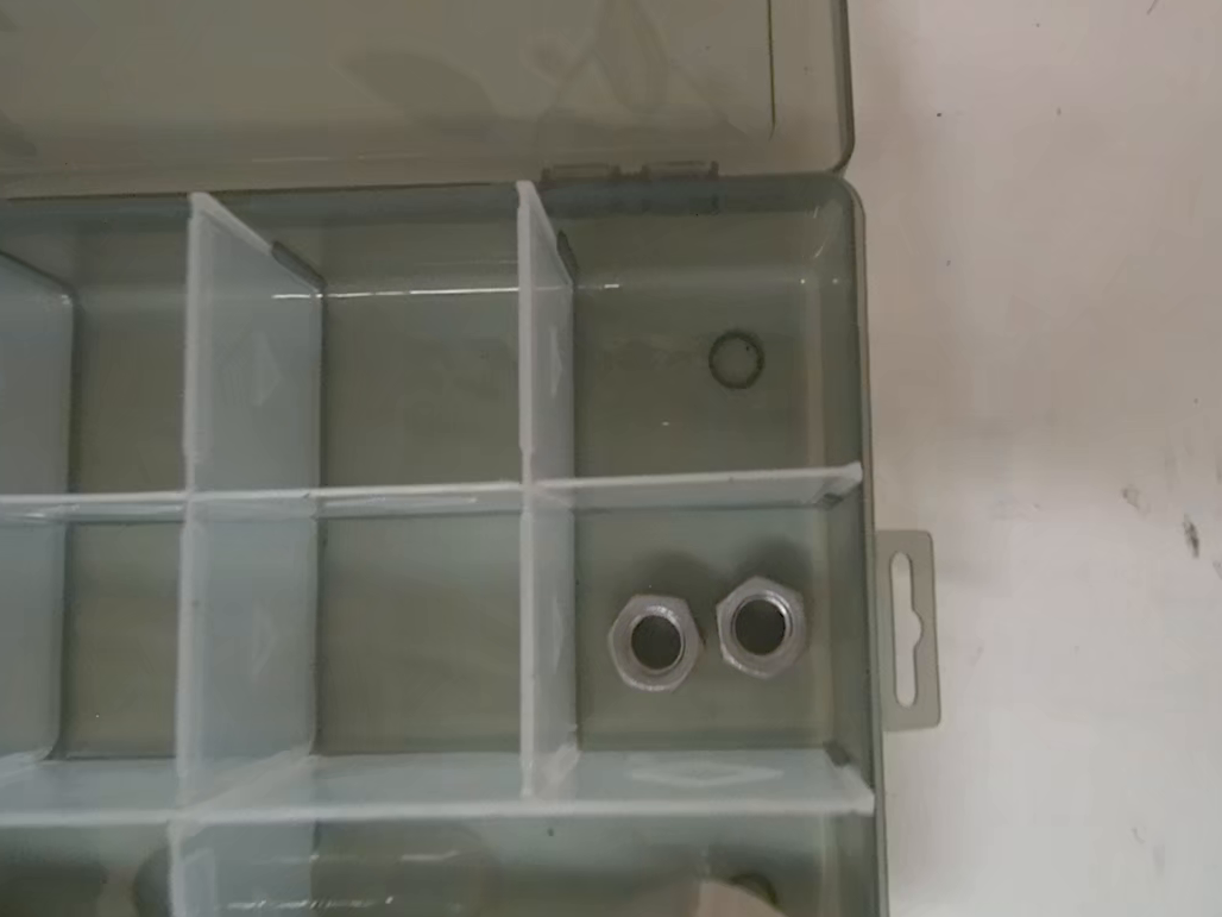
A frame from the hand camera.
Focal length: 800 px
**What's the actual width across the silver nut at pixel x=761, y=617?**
around 0.02 metres

